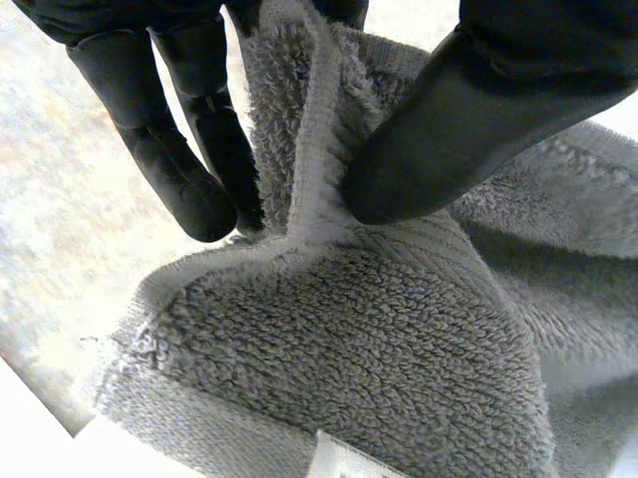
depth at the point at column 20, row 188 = 56.7 cm
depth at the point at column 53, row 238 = 58.9 cm
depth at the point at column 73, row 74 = 56.4 cm
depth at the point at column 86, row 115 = 57.7 cm
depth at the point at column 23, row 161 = 56.4 cm
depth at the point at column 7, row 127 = 55.2 cm
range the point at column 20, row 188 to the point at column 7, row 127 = 8.6 cm
